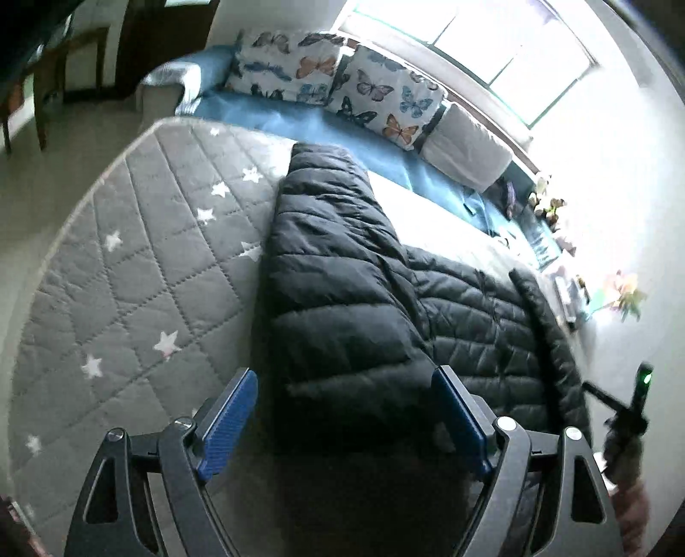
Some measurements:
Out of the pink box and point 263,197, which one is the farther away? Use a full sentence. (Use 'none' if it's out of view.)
none
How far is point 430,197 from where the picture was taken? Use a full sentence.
From the lens, point 430,197 is about 118.9 cm away.
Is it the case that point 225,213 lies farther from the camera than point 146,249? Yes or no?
Yes
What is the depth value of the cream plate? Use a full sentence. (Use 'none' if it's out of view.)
none
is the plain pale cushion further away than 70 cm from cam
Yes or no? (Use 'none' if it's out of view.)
Yes
